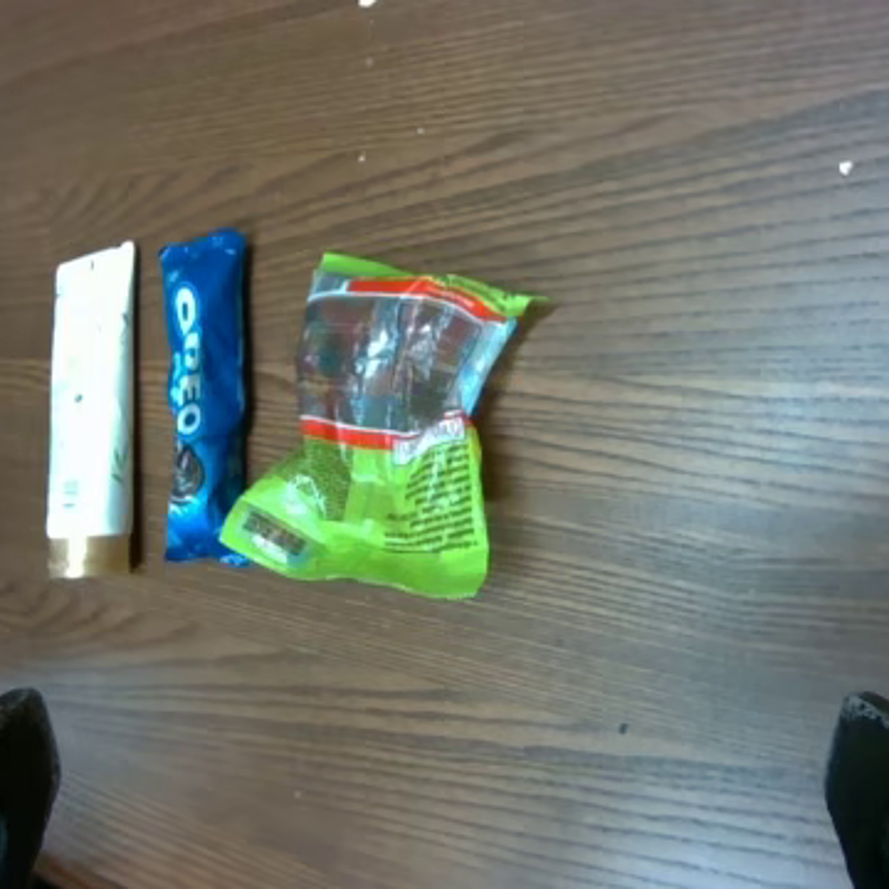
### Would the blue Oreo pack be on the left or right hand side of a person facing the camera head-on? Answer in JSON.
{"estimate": "right"}

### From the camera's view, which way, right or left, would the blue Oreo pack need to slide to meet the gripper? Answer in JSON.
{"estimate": "right"}

